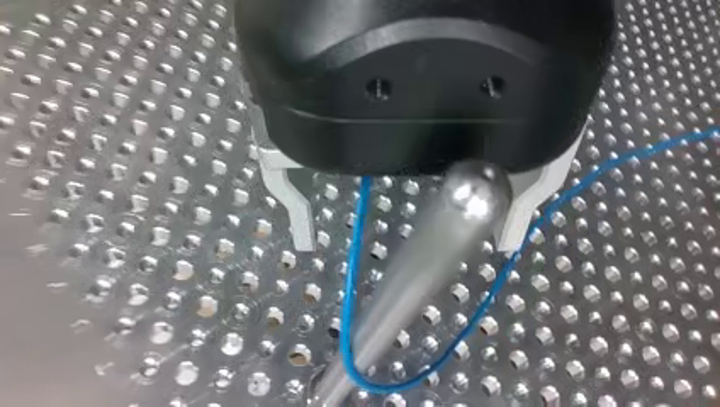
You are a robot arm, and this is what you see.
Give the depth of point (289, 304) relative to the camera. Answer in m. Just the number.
0.227
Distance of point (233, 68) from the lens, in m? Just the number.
0.291
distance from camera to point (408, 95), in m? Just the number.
0.080
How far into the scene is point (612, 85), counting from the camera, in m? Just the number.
0.360
